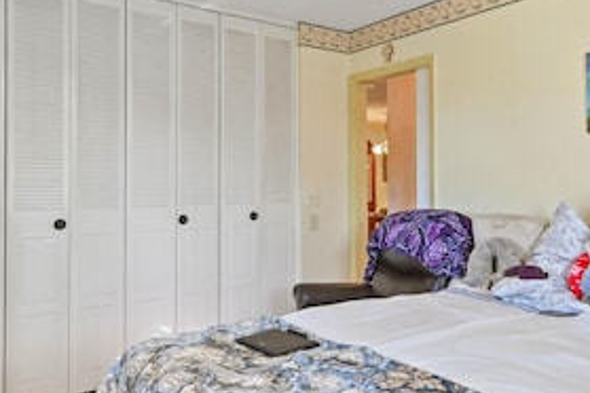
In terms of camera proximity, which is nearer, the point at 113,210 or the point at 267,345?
the point at 267,345

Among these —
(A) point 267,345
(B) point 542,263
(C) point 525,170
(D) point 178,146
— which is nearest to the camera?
(A) point 267,345

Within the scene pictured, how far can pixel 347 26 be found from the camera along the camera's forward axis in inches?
176

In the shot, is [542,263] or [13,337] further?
[13,337]

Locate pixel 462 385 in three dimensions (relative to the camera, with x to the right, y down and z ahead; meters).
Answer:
(0.45, 0.50, 1.46)

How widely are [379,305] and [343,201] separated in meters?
2.19

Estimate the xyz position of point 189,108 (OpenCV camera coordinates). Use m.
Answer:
(-0.67, -0.57, 3.96)

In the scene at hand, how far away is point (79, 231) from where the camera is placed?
11.8ft

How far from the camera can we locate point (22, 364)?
3431mm

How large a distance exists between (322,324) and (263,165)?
2207 mm

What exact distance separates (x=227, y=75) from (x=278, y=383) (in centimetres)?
291

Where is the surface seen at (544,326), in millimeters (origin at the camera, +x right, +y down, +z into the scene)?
(933, 485, 2017)

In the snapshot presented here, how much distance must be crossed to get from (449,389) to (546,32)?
235cm

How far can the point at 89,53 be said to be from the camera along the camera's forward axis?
12.0 feet

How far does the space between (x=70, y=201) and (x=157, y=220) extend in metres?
0.52

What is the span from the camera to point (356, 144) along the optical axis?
4579 millimetres

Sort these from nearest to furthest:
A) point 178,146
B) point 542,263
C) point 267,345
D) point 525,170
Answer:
1. point 267,345
2. point 542,263
3. point 525,170
4. point 178,146

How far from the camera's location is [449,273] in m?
3.16

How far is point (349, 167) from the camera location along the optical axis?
15.1 feet

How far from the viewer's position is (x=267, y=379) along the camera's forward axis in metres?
1.58

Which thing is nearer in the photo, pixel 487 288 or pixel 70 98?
pixel 487 288

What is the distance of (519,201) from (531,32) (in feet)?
3.14

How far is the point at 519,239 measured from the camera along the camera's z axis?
2931mm
